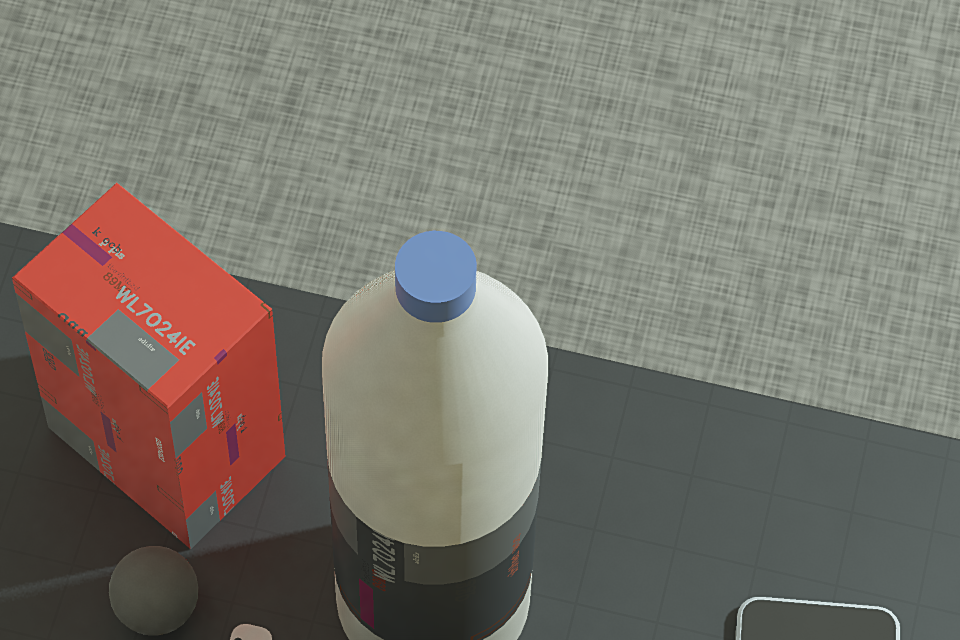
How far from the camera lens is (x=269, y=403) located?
139.5 centimetres

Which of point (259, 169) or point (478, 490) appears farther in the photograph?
point (259, 169)

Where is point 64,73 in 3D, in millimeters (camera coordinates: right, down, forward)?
(-350, -208, 2649)

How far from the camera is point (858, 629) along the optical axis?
1.412m

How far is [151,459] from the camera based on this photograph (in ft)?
4.509

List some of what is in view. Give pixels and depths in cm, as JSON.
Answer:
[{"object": "box", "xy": [153, 363], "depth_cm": 131.2}, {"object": "bottle", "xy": [434, 449], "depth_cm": 119.5}]

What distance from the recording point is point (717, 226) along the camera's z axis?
8.500 ft

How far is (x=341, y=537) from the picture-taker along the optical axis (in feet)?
4.320

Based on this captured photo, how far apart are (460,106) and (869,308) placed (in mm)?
383

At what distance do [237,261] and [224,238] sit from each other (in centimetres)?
2.4

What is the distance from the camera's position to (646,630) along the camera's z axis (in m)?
1.419

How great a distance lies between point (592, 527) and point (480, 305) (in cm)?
29.1

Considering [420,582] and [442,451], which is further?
[420,582]

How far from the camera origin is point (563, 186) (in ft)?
8.550

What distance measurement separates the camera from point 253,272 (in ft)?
8.412

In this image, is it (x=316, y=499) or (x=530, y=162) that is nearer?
(x=316, y=499)

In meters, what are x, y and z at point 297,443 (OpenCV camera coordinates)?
(-0.085, 0.057, 1.459)

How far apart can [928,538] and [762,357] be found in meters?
1.096
